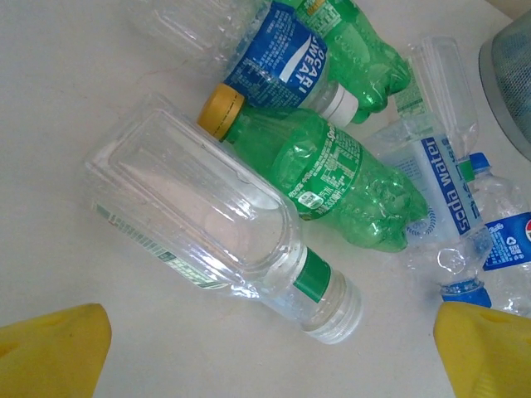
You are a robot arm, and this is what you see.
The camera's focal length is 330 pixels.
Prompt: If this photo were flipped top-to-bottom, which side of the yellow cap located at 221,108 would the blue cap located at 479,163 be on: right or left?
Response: right

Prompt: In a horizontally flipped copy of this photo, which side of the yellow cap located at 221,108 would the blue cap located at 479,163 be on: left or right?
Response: left

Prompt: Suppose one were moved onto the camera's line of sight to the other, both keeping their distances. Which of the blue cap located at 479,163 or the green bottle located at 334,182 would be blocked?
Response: the blue cap

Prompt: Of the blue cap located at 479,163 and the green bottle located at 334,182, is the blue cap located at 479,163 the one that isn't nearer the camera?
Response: yes

